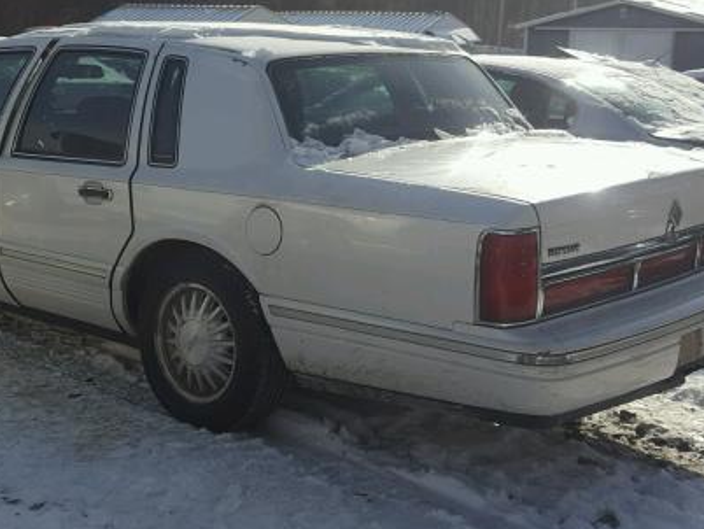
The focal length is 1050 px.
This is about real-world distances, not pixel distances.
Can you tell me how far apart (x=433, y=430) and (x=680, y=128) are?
373 centimetres

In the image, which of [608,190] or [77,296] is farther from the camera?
[77,296]

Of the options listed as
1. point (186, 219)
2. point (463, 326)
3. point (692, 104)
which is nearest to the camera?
point (463, 326)

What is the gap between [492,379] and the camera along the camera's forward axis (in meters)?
3.34

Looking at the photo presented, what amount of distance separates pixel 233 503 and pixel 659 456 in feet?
5.76

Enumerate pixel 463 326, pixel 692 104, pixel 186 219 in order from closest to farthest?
pixel 463 326, pixel 186 219, pixel 692 104

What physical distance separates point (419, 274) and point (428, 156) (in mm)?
728

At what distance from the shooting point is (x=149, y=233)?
165 inches

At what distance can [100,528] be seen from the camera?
344 cm

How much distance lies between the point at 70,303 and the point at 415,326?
6.19ft

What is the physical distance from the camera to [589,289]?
3.56 m

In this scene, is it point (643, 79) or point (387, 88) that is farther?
point (643, 79)

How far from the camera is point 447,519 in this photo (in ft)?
12.0

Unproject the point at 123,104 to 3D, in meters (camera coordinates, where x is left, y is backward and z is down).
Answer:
(0.98, -4.44, -0.69)

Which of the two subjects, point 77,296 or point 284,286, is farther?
point 77,296

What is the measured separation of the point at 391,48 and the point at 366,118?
0.66 metres

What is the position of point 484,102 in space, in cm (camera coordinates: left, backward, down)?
(-62, -493, -76)

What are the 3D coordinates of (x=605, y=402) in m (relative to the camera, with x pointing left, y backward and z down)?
(-0.83, -3.53, 0.45)

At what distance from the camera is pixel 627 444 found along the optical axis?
440 cm

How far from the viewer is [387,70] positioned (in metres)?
4.61

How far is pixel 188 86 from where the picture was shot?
423cm

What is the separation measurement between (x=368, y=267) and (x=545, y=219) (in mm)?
611

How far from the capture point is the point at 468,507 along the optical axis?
377 centimetres
